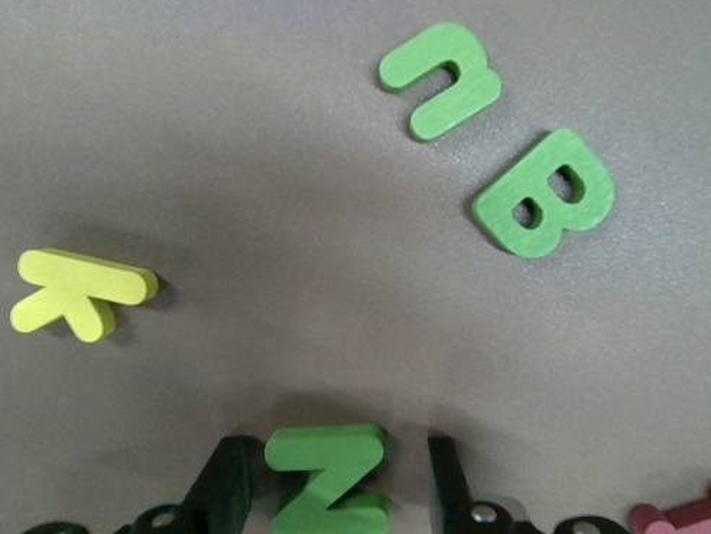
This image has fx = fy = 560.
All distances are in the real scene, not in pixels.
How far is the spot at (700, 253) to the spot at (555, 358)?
4.6 centimeters
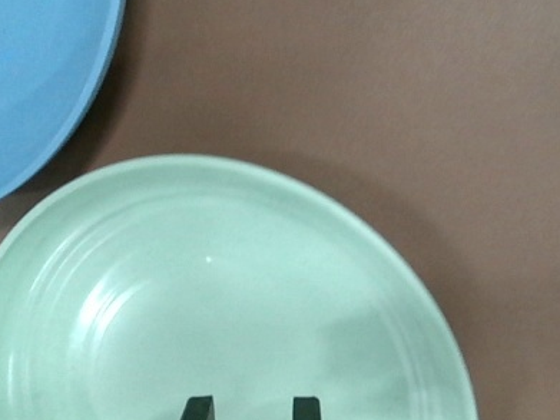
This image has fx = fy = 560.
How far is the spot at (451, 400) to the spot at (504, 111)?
9.9 centimeters
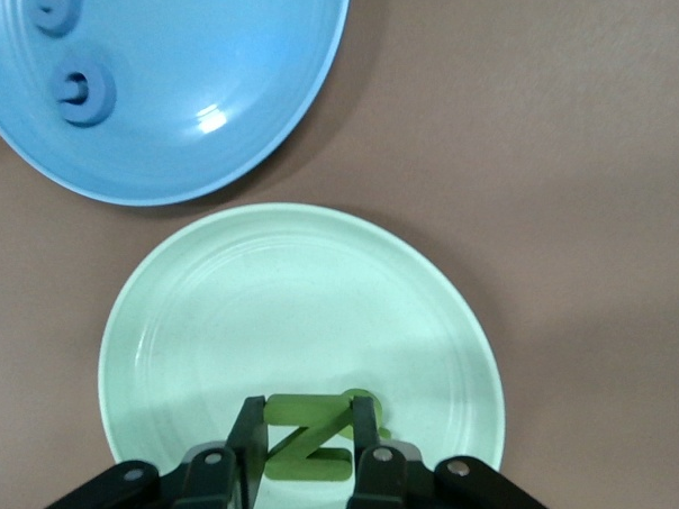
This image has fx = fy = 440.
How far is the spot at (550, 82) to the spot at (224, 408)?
23.2 centimeters
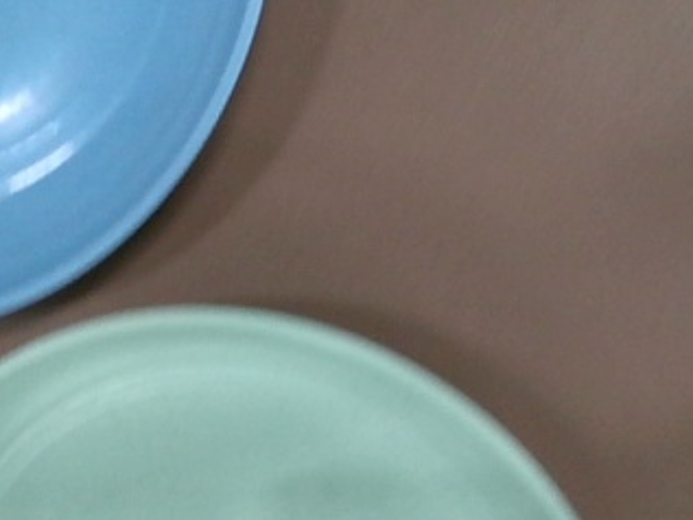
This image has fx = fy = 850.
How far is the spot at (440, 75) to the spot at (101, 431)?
12.5 centimeters
